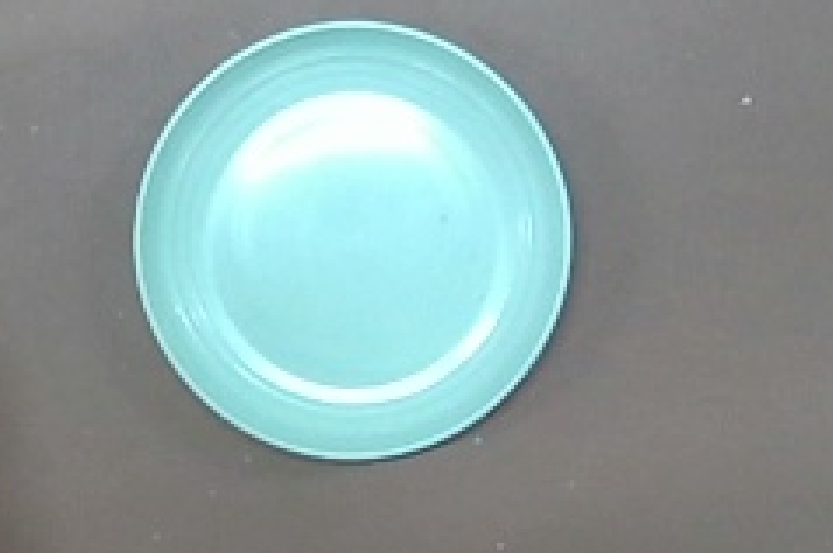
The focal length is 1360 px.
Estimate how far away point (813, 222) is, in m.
0.614
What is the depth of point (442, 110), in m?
0.617
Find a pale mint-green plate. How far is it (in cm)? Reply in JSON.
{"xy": [355, 197], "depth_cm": 62.9}
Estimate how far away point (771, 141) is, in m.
0.614
